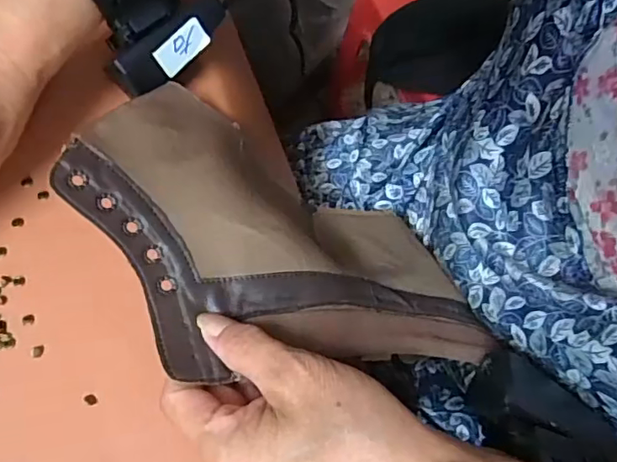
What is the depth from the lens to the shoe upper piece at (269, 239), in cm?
30.9
